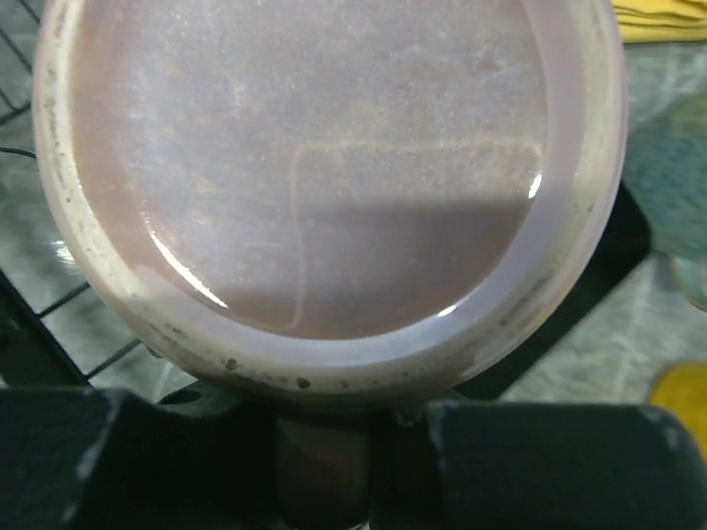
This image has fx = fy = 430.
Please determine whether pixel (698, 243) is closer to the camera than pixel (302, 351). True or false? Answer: False.
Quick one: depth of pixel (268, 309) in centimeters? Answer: Approximately 7.4 centimeters.
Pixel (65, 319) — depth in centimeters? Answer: The camera is 23.2 centimeters from pixel (65, 319).
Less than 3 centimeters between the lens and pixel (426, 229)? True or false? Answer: False.
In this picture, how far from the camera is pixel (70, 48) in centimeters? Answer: Around 7.6 centimeters.
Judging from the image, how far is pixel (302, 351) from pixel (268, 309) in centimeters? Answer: About 0.9 centimeters, straight-line.
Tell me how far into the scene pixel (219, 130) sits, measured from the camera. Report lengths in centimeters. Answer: Maybe 7.7 centimeters.
